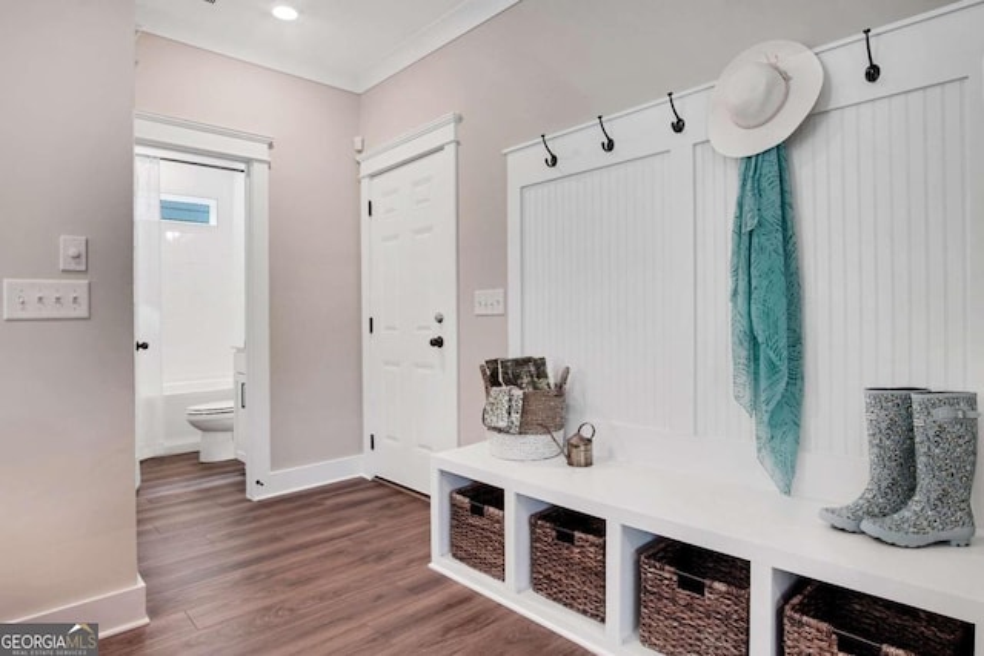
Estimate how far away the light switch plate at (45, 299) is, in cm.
173.0
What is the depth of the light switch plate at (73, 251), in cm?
177.8
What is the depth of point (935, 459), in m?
1.320
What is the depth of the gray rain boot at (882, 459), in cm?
142.0
